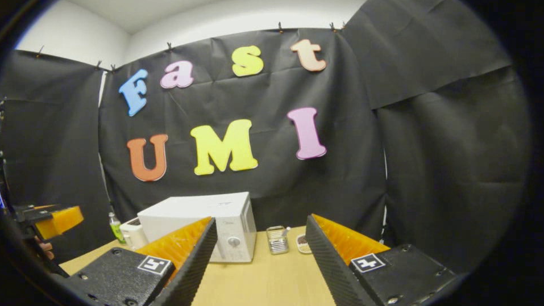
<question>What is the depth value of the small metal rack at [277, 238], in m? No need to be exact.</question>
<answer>It's 0.63 metres away.</answer>
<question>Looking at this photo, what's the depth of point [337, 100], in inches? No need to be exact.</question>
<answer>Approximately 39 inches.</answer>
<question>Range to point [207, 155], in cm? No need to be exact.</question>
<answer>Depth: 94 centimetres.</answer>
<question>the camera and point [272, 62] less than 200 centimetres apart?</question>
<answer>Yep</answer>
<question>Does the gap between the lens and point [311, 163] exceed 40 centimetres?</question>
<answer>Yep</answer>
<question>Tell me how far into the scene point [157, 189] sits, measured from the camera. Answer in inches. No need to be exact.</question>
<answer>Looks like 36 inches.</answer>
